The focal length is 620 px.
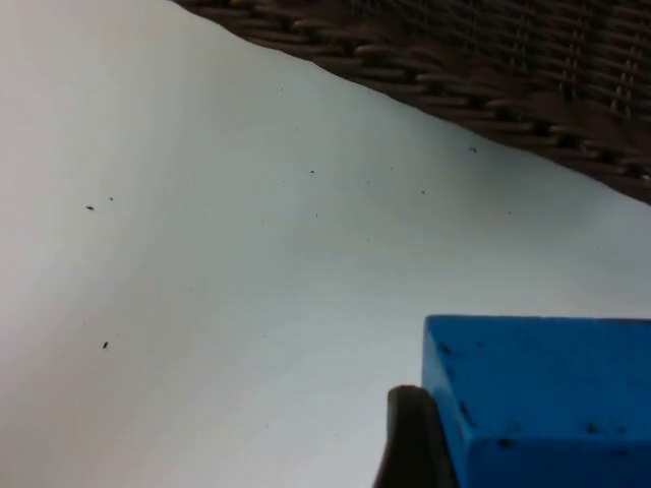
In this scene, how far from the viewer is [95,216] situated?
294 millimetres

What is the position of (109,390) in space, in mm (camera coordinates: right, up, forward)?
(-101, -61, 295)

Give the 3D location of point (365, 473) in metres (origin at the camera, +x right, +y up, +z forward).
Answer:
(0.019, -0.095, 0.279)

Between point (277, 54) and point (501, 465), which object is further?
point (277, 54)

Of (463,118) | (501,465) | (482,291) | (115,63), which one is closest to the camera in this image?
(501,465)

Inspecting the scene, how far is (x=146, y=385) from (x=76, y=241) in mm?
76

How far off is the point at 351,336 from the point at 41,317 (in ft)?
0.488

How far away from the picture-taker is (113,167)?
0.961ft

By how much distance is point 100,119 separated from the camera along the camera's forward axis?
294mm

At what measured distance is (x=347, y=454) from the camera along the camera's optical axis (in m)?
0.280

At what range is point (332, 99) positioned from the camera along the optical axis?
0.917 ft

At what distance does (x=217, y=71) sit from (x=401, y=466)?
9.40 inches

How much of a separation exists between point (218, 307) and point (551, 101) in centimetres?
16.5

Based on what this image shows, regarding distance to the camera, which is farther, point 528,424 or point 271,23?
point 271,23

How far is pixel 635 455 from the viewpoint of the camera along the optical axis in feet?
0.266

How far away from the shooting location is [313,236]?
0.281 m

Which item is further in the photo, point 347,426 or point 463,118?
point 347,426

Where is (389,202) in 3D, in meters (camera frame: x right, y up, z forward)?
(0.029, 0.026, 0.277)

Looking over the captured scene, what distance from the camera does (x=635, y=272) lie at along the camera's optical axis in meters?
0.263

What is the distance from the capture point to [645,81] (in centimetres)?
25.0

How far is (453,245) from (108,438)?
7.24 inches

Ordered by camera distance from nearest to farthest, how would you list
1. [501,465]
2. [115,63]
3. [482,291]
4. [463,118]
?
1. [501,465]
2. [463,118]
3. [482,291]
4. [115,63]

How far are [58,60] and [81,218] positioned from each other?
0.248 ft
